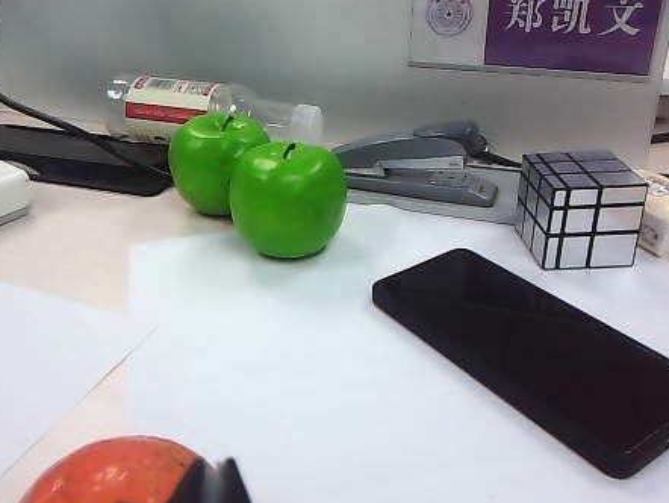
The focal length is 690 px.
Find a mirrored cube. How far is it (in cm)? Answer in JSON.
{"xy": [584, 209], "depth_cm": 42.3}
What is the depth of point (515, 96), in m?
0.564
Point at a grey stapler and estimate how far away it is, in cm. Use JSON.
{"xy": [420, 170], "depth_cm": 53.7}
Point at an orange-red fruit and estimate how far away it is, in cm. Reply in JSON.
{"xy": [103, 502], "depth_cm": 20.7}
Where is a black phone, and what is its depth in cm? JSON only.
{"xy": [544, 355], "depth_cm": 35.0}
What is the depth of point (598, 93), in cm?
53.7
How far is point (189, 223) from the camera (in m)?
0.526
